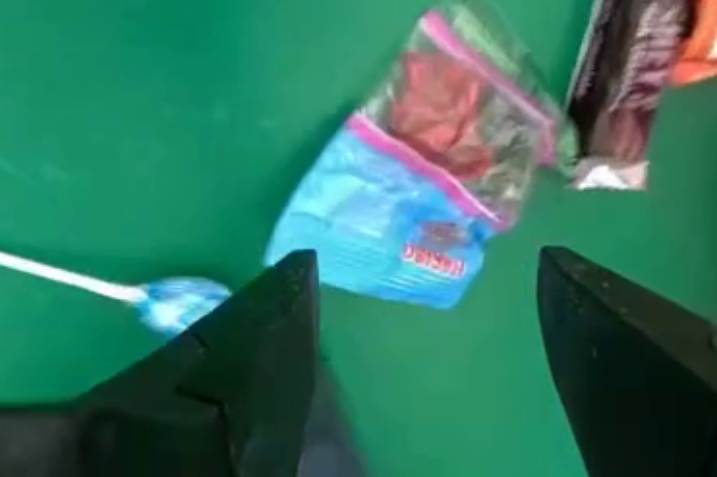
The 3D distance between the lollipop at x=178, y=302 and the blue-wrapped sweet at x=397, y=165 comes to 7.3 cm.
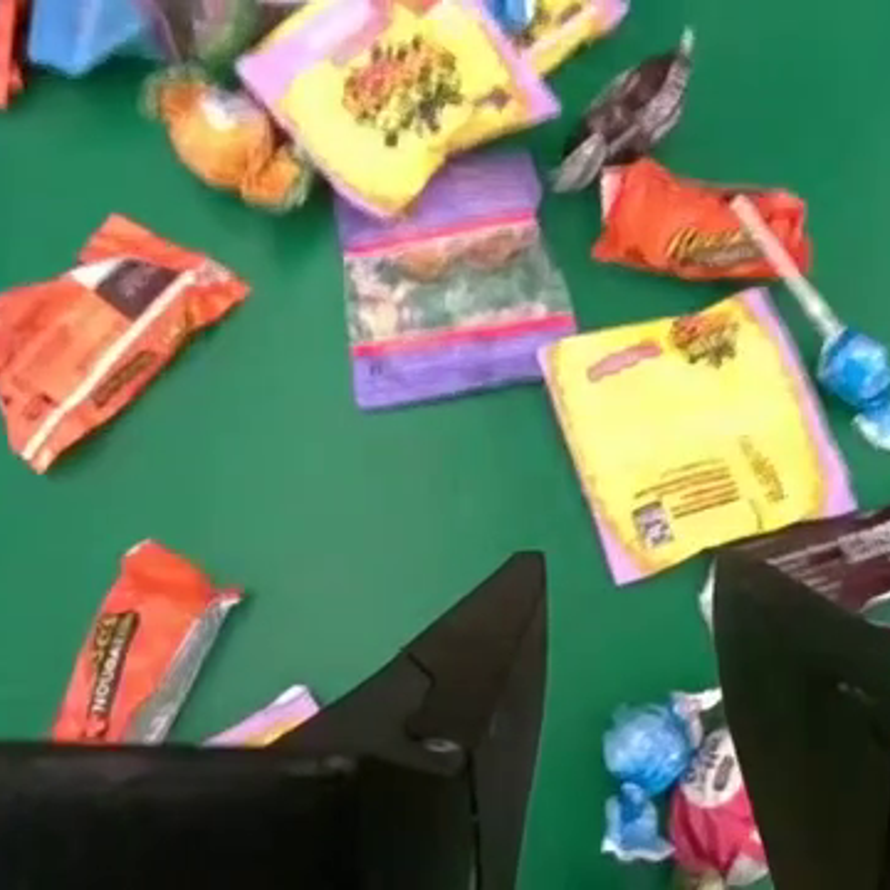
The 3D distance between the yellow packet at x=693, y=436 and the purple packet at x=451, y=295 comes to 9.1 cm.
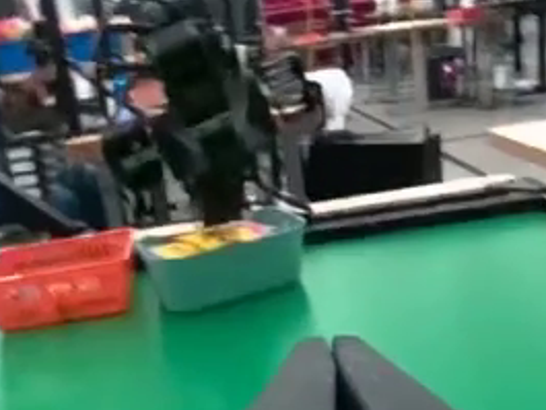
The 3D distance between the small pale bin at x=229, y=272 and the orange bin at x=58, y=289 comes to 17.9 cm.
